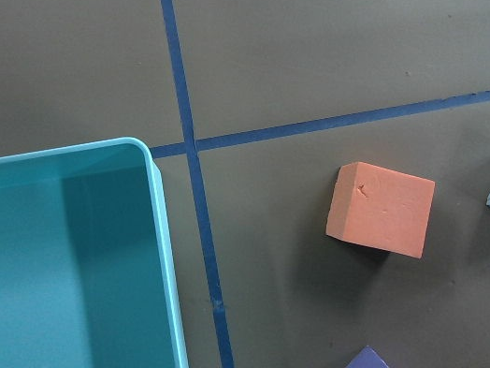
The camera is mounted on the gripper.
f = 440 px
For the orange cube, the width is 7.6 cm.
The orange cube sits 32.9 cm from the camera.
